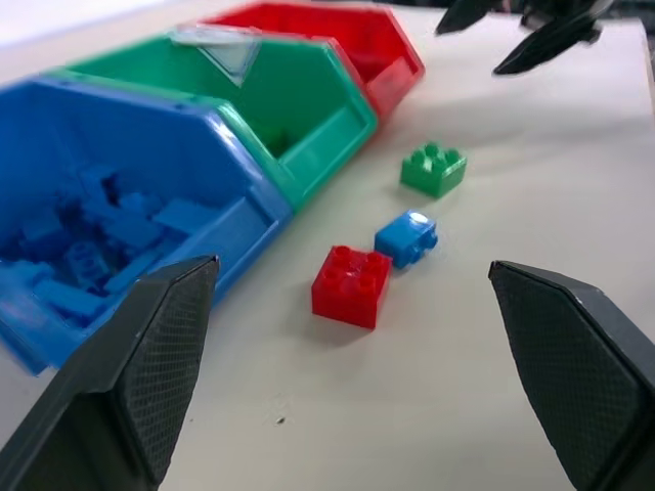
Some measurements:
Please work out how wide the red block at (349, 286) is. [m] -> 0.032 meters
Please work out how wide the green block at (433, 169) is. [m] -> 0.040 meters
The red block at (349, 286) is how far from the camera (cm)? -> 18.7 centimeters
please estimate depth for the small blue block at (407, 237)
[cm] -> 21.8 centimeters
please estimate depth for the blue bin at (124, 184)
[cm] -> 24.5 centimeters
